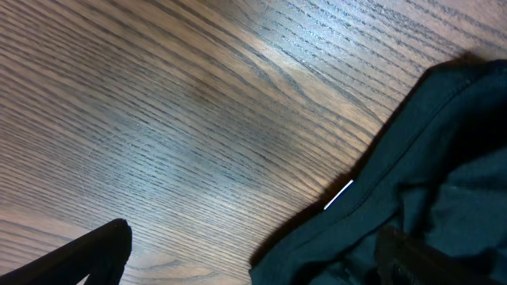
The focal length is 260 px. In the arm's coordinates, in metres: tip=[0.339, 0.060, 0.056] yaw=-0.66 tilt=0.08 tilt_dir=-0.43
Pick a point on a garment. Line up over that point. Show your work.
Garment: pixel (428, 188)
Where the gripper would land: (245, 153)
Error right in the image: about 0.117 m
Error up in the image: about -0.023 m
Image right, in the arm's axes = (cos(yaw), sin(yaw)) = (cos(-0.66), sin(-0.66)) = (0.790, -0.613)
Image up, in the arm's axes = (-sin(yaw), cos(yaw)) = (0.613, 0.790)
Move = error right * image right + error up * image up = 0.117 * (0.790, -0.613) + (-0.023) * (0.613, 0.790) = (0.078, -0.090) m
Target = tip + move = (0.339, 0.060) + (0.078, -0.090) = (0.417, -0.030) m
Length of the move = sqrt(0.078^2 + (-0.090)^2) = 0.119 m
Lined up to begin with (within 0.02 m)? 0.119 >= 0.02, so no
